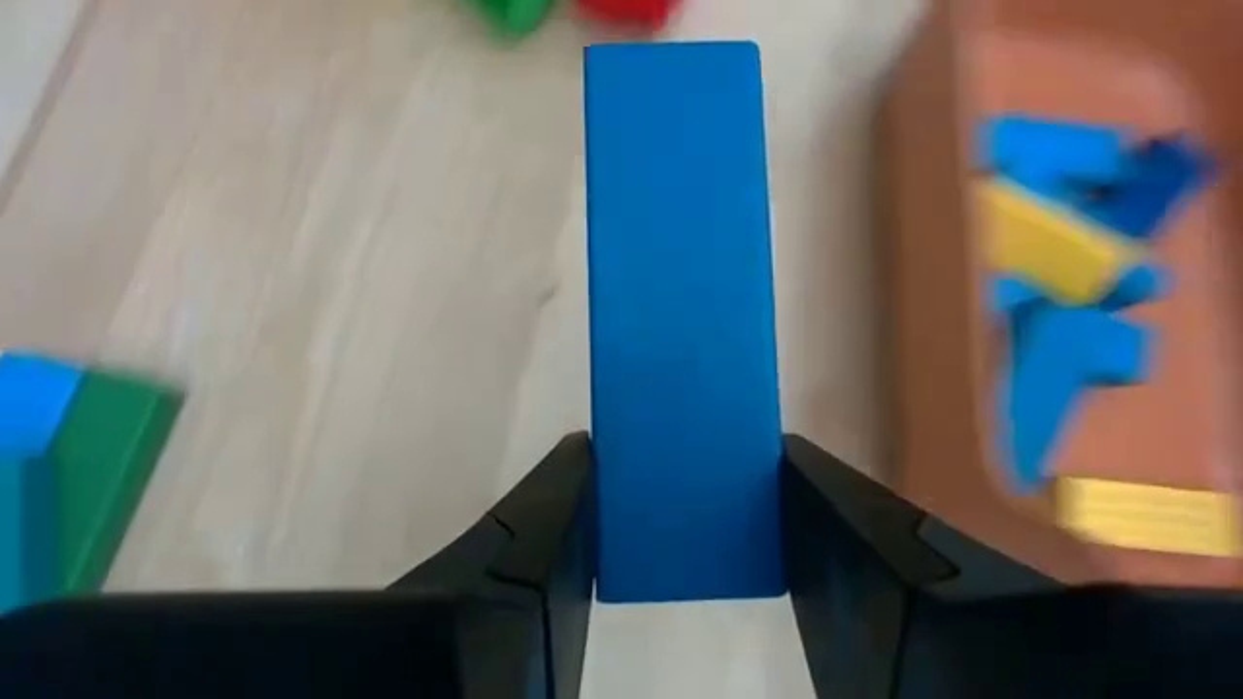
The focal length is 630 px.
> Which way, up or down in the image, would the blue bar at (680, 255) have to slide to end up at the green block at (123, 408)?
down
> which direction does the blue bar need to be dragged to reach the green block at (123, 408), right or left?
left
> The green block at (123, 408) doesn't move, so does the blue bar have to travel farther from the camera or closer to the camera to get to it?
farther
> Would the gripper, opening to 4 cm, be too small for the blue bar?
no
